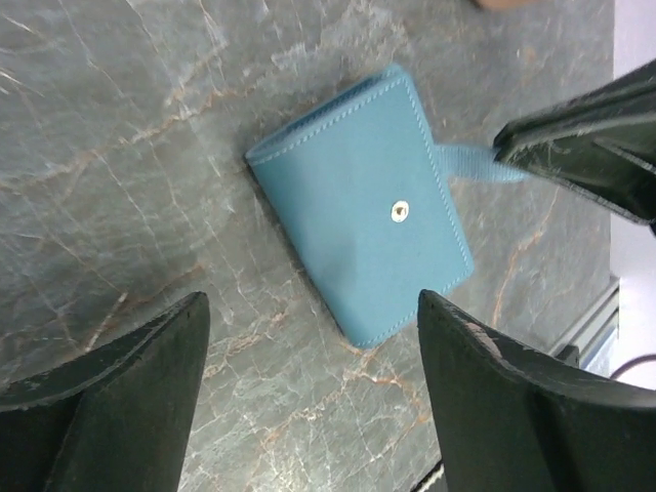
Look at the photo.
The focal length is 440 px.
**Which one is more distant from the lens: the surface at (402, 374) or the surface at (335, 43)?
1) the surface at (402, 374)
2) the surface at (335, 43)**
1) the surface at (402, 374)

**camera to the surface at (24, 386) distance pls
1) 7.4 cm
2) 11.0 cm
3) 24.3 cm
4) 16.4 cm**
1) 7.4 cm

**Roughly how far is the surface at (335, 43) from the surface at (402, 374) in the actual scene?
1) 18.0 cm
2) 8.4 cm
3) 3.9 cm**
1) 18.0 cm

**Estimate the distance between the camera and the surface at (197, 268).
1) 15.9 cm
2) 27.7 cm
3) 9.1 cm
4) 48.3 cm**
1) 15.9 cm

